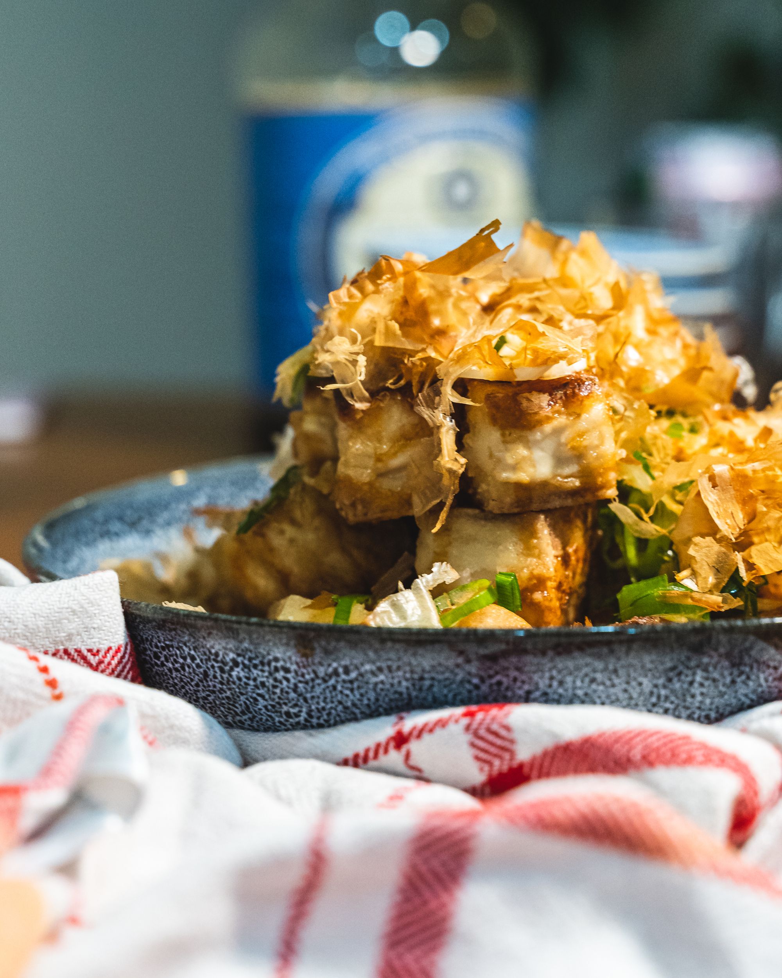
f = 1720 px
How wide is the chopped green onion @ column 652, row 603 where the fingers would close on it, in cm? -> about 0.8 centimeters
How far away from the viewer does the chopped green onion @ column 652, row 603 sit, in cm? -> about 34.5 centimeters
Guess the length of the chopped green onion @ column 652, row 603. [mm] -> about 19 millimeters
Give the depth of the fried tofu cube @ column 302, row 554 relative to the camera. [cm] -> about 37.1 centimeters
